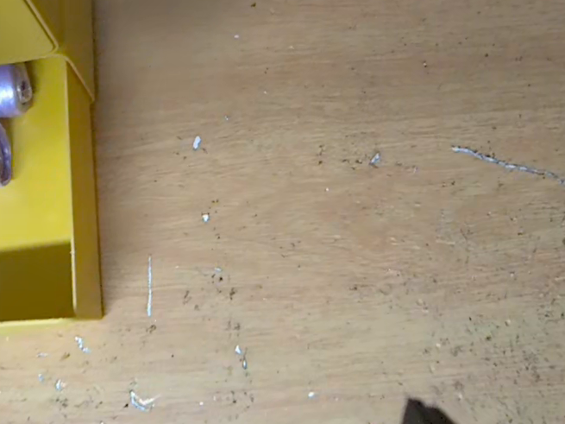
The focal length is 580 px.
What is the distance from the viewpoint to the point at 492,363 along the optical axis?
1.164ft

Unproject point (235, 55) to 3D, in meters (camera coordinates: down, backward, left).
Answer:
(-0.099, -0.380, 0.033)

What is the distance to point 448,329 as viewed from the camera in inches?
14.03

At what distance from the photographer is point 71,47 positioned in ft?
1.00

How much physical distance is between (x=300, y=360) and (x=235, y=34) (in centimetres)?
19.5

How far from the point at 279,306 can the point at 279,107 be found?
115mm

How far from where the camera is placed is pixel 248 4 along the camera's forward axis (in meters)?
0.39

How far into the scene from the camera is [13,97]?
1.078 feet

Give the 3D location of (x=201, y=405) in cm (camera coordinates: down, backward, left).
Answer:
(9.8, -34.0, 4.9)

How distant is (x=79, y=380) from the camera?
1.107 ft

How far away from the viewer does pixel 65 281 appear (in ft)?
1.13

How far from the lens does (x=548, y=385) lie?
13.97 inches

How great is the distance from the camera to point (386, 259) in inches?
14.23

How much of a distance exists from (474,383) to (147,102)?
241 millimetres

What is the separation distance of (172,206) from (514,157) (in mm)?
207

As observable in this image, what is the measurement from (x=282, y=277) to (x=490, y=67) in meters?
0.18

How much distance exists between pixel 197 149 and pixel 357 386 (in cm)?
15.5

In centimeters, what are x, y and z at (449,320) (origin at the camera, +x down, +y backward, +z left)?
(5.2, -35.8, -8.8)
